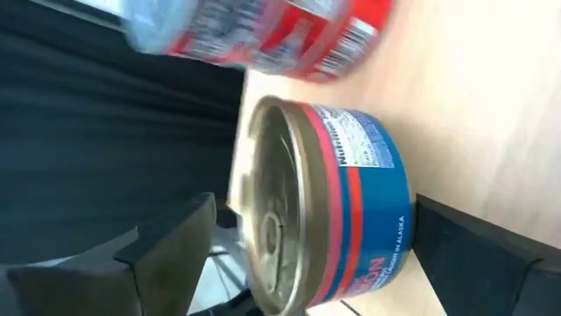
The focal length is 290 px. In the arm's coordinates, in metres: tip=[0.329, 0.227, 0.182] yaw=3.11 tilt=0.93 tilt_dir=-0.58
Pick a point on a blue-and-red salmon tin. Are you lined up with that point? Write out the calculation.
Blue-and-red salmon tin: pixel (329, 206)
Going straight down, the gripper lands at: (309, 209)
Error right in the picture ~ 0.026 m
Error up in the picture ~ 0.004 m
Picture right, in the arm's axes = (cos(yaw), sin(yaw)) = (cos(3.11), sin(3.11)) = (-1.000, 0.032)
Picture up, in the arm's axes = (-sin(yaw), cos(yaw)) = (-0.032, -1.000)
Move = error right * picture right + error up * picture up = 0.026 * (-1.000, 0.032) + 0.004 * (-0.032, -1.000) = (-0.026, -0.003) m
Target = tip + move = (0.329, 0.227) + (-0.026, -0.003) = (0.303, 0.224) m
Distance to move = sqrt((-0.026)**2 + (-0.003)**2) = 0.026 m
Lined up (within 0.02 m)? 0.026 >= 0.02, so no
